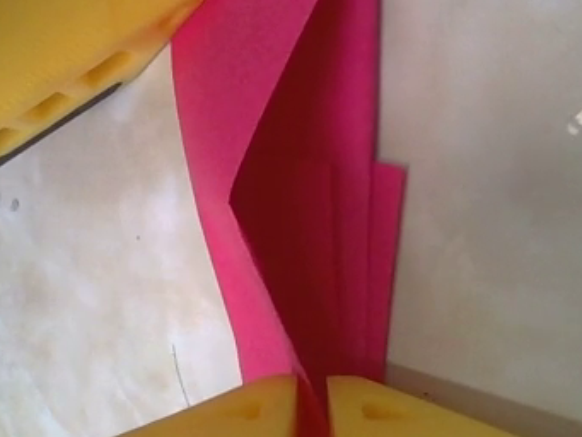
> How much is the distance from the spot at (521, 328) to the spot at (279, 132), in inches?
The distance separating the spot at (521, 328) and the spot at (279, 132) is roughly 1.7 inches.
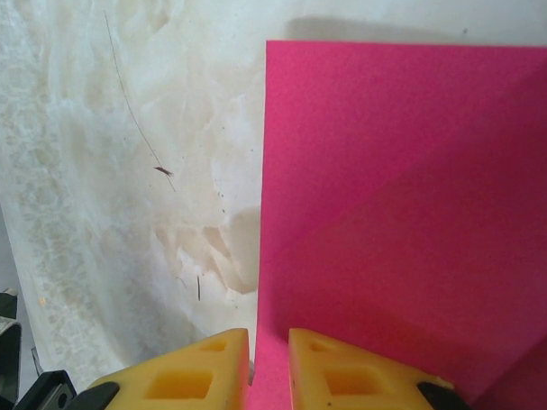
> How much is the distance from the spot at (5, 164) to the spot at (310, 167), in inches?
The distance separating the spot at (5, 164) and the spot at (310, 167) is roughly 15.6 inches.
